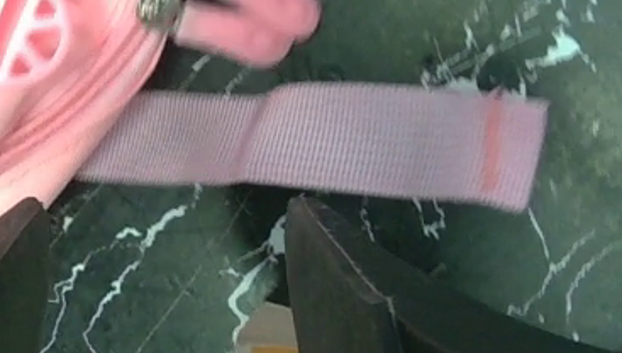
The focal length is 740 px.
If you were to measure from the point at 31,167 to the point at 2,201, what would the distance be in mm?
12

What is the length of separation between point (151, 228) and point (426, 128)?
80 millimetres

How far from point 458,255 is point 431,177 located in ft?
0.067

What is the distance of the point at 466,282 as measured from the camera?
191 mm

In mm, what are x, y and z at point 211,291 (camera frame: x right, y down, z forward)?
(-28, 32, 205)

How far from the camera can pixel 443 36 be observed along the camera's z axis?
0.185 m

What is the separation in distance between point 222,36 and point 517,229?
8.4 cm

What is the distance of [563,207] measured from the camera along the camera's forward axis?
0.185m

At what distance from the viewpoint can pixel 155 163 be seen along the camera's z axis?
202 mm

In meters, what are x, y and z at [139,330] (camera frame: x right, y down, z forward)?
(-0.050, 0.044, 0.211)

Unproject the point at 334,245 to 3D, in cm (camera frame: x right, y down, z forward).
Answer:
(0.3, 1.0, 11.4)

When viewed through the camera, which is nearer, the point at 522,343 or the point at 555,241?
the point at 522,343

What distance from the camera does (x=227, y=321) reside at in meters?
0.205

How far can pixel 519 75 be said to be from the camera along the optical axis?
18.3cm

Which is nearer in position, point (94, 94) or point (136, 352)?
point (94, 94)

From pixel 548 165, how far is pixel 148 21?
9.9cm

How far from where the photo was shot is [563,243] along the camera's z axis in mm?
186

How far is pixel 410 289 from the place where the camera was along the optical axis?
0.098 meters

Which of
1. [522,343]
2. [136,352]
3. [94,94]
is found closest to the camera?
[522,343]

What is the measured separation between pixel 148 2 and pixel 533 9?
0.294 ft

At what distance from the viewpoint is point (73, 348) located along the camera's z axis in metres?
0.217

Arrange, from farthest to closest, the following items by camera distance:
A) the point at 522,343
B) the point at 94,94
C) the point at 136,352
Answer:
the point at 136,352, the point at 94,94, the point at 522,343
